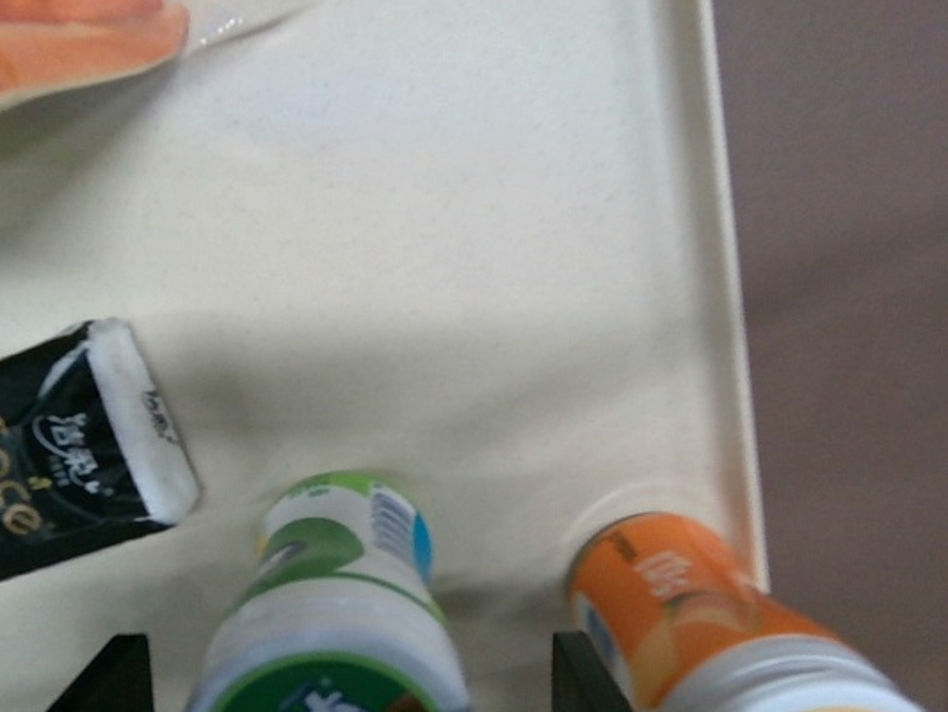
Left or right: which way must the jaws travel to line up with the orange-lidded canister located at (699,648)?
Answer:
right
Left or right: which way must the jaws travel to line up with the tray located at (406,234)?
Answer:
right
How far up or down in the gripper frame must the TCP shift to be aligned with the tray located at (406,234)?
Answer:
94 mm up
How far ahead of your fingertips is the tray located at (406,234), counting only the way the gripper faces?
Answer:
approx. 39 mm
